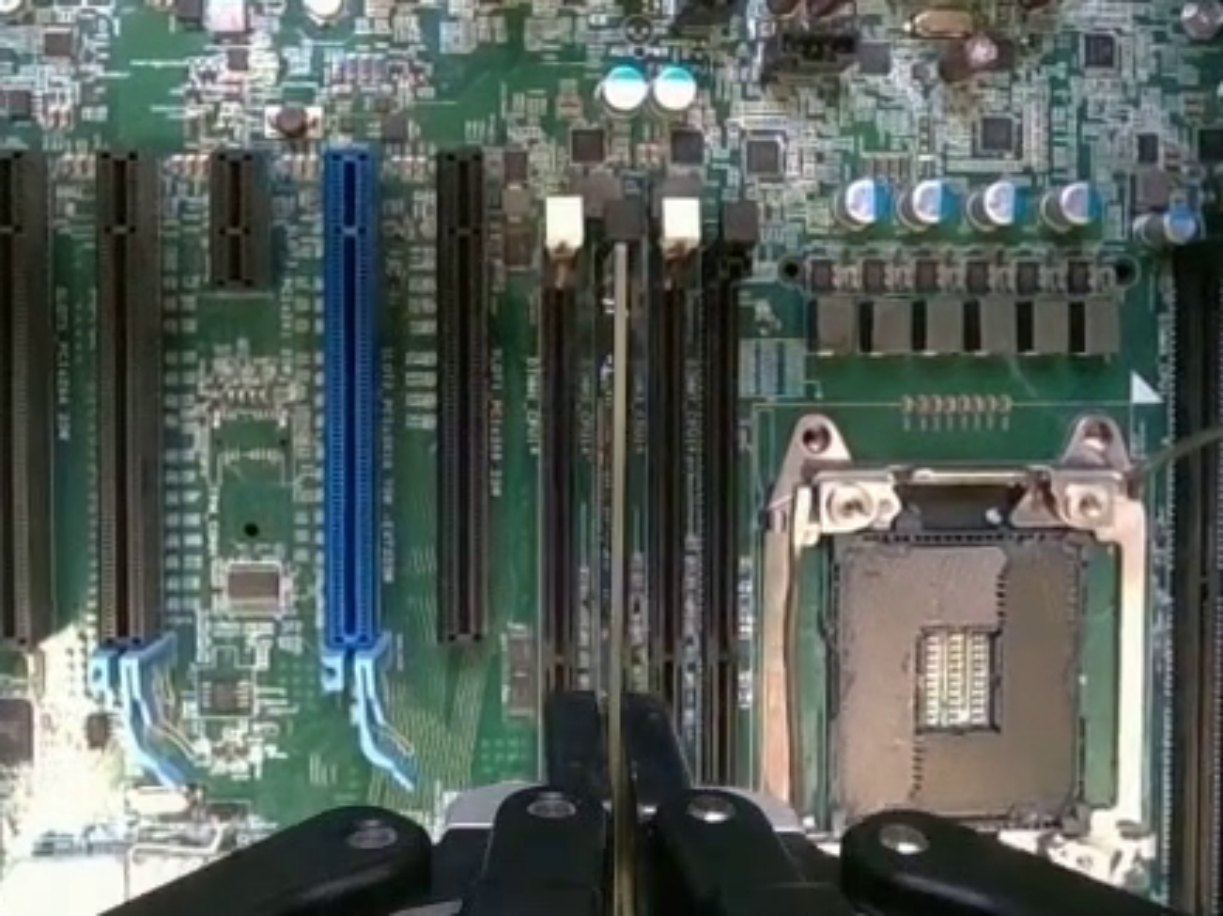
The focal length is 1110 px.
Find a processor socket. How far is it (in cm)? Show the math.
Position in the image: (962, 660)
Edges: (759, 648), (1148, 648)
Apparent size = 1148 − 759 = 389 px
Physical size ≈ 7.8 cm
Distance = focal length × physical size ÷ apparent size = 1110 × 7.8 ÷ 389 = 22.3 cm
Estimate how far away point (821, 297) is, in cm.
20.7
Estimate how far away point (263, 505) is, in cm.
20.9
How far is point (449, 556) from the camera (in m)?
0.21
